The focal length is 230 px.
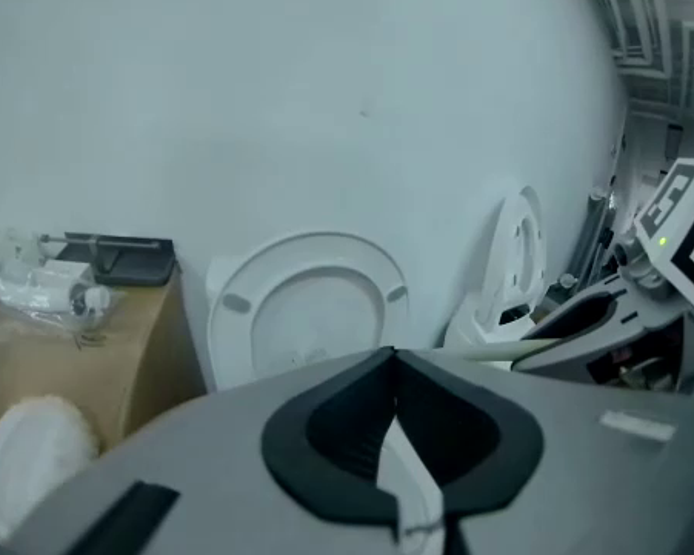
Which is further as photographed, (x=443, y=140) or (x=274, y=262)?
(x=443, y=140)

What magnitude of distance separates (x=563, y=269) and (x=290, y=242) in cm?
228.9

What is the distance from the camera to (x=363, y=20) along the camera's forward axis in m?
0.341

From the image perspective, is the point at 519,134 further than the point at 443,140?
Yes

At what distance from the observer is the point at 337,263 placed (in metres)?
0.367

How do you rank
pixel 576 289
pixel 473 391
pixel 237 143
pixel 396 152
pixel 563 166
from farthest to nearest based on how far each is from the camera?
pixel 576 289 → pixel 563 166 → pixel 396 152 → pixel 237 143 → pixel 473 391

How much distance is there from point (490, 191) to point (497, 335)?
0.568 meters

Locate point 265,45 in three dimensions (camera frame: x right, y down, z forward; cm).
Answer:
(-19.3, -46.0, 33.1)

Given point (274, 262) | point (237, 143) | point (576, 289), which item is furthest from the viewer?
point (576, 289)

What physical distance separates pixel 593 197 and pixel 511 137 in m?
1.498

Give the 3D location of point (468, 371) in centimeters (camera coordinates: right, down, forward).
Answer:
(4.5, 3.8, 8.1)

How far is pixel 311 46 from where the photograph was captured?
0.356 metres

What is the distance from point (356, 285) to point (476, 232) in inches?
25.94

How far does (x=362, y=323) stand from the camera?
45.3 cm

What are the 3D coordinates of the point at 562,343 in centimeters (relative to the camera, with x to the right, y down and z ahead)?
(14.5, 5.3, 12.1)

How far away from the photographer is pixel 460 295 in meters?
0.969

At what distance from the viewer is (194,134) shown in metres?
0.388

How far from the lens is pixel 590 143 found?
2.975ft

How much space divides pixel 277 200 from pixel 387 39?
485mm

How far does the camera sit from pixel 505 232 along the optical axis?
2.315 ft

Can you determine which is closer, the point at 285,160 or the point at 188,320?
the point at 285,160

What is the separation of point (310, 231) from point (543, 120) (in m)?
1.170

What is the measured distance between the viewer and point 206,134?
396mm
